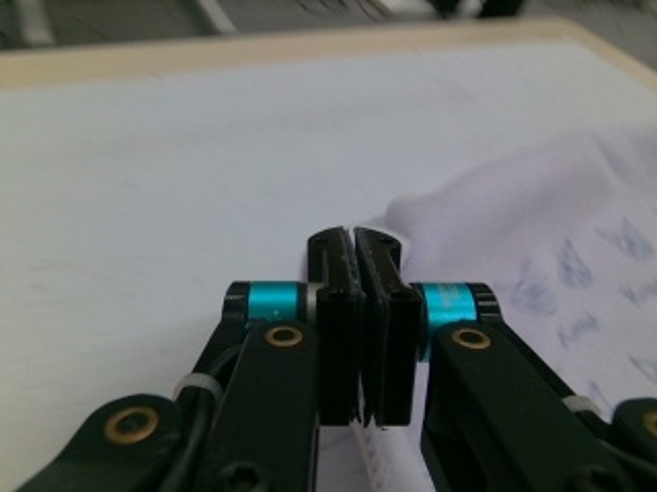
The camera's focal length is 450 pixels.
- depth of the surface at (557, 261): 9 in
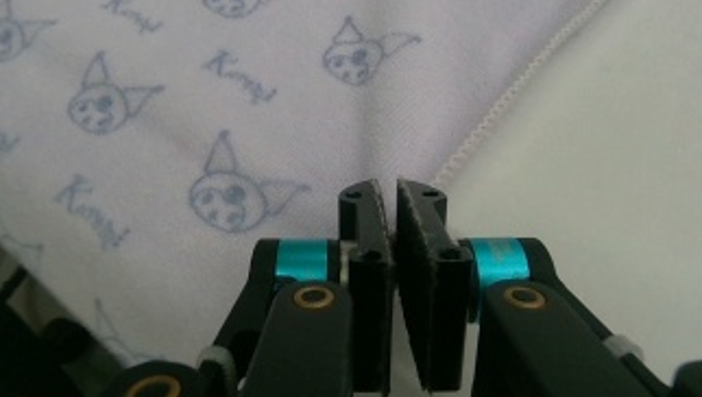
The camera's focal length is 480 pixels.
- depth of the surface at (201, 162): 5 in
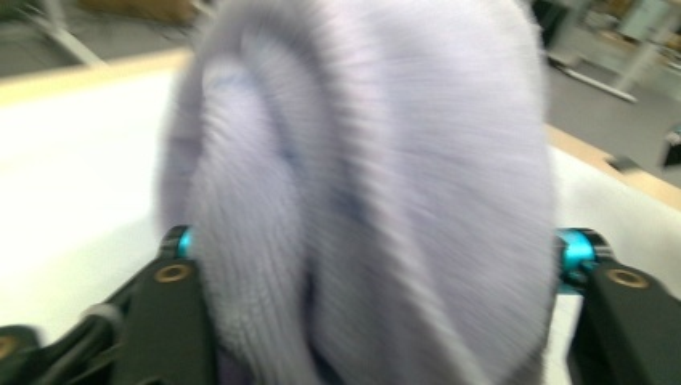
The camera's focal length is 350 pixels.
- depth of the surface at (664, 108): 105 in
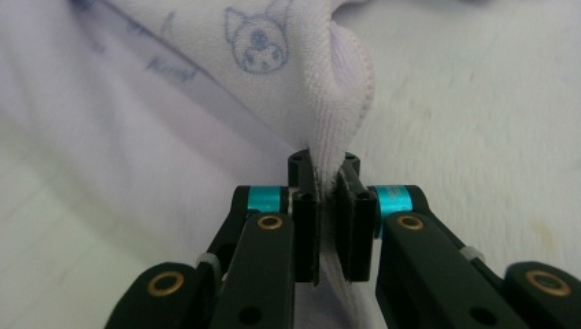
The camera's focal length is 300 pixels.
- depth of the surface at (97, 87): 5 in
